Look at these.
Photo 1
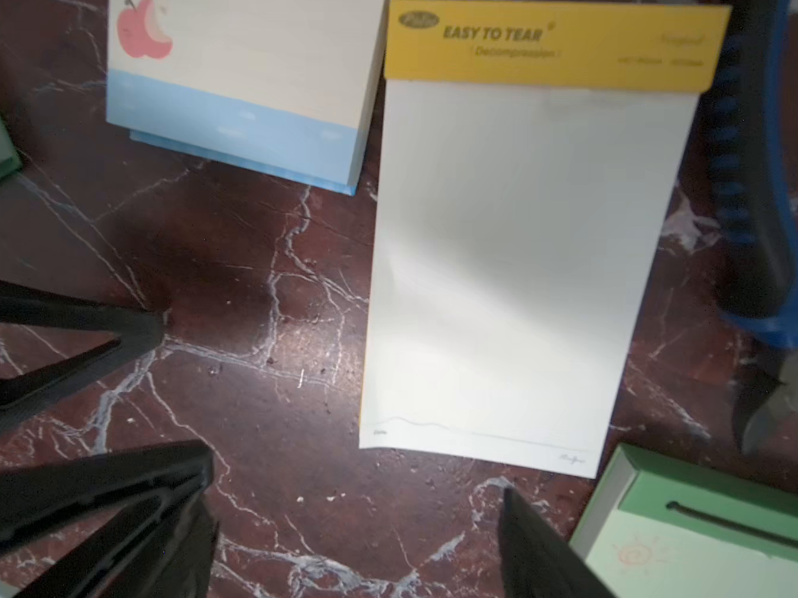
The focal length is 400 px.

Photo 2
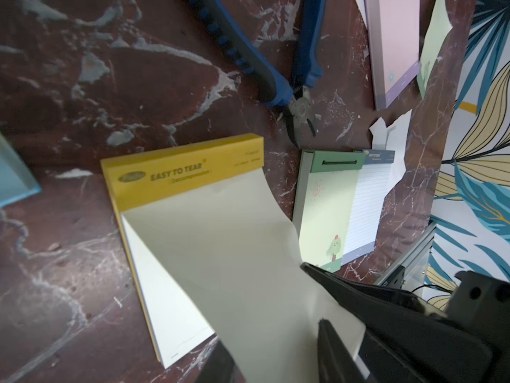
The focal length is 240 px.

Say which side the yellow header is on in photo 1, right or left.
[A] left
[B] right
B
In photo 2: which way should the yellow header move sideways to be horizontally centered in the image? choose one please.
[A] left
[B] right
B
